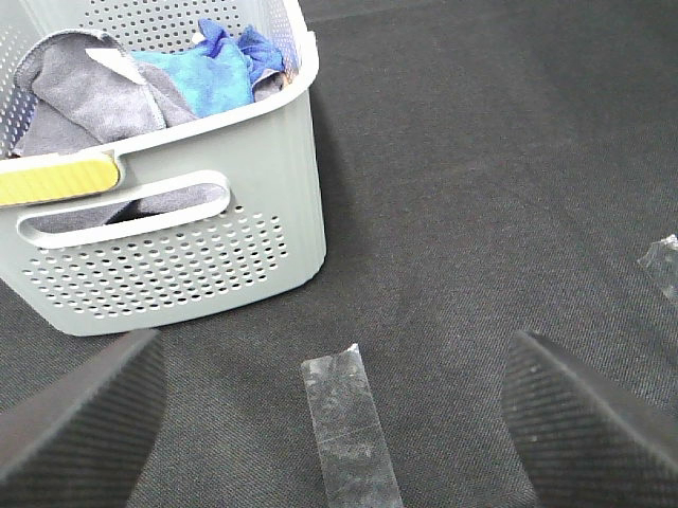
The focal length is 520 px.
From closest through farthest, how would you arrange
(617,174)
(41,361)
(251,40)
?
(41,361) → (617,174) → (251,40)

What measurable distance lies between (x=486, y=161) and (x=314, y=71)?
265mm

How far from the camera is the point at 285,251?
0.378 m

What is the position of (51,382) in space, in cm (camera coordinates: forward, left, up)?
(39.0, 21.1, -11.2)

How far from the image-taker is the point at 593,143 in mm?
512

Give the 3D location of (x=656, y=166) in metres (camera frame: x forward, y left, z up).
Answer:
(0.485, -0.294, 0.059)

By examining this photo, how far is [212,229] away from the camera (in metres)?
0.333

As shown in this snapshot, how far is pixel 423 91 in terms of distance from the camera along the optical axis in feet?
1.934

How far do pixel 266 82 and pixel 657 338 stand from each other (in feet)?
1.350

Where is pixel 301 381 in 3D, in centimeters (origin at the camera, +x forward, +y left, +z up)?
(37.6, 2.5, -10.8)

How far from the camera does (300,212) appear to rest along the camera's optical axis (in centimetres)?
35.9

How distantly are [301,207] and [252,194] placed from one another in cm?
4.6

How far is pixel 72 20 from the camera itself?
56.3 centimetres

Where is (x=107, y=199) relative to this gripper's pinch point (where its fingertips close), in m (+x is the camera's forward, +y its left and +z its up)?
(0.170, 0.127, 0.049)

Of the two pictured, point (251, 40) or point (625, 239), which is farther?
point (251, 40)

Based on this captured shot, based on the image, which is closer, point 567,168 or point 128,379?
point 128,379

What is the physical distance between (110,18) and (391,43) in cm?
32.6

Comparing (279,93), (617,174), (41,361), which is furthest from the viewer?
(617,174)

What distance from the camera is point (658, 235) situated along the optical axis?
0.435m

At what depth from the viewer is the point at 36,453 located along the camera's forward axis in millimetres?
70

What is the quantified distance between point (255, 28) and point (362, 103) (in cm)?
15.5

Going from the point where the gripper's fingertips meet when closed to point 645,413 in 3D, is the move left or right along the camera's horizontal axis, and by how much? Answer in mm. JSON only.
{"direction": "right", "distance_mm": 50}

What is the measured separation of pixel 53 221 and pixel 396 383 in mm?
249

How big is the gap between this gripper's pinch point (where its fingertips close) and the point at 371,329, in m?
0.282

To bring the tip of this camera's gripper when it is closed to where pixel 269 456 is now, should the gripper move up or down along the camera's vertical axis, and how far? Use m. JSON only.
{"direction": "down", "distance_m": 0.116}

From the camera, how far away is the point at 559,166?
495 mm
